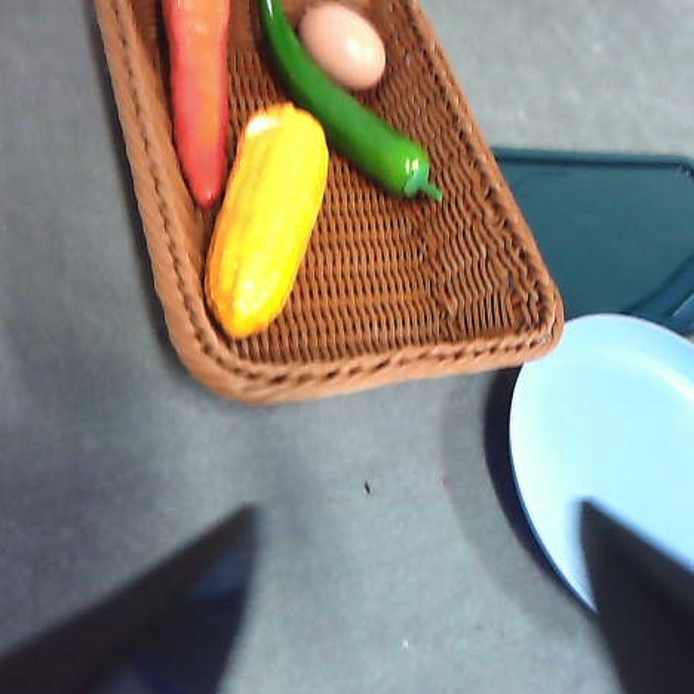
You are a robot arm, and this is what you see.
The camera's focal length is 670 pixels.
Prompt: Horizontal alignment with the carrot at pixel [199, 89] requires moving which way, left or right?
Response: left

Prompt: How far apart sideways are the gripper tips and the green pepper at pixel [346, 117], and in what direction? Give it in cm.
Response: left: 4.5 cm

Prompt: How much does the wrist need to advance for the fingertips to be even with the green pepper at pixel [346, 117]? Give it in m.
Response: around 0.318 m

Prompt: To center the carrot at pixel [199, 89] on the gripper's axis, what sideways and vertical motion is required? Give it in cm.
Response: left: 11.5 cm / up: 7.8 cm

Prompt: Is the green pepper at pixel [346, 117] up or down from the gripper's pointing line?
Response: up

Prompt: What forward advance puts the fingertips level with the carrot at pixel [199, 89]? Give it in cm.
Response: around 27.2 cm

